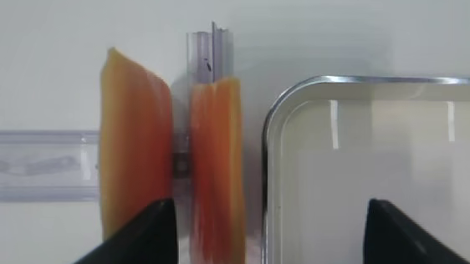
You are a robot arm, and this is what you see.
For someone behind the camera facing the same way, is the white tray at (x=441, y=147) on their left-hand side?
no
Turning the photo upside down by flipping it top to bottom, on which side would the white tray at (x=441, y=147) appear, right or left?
right
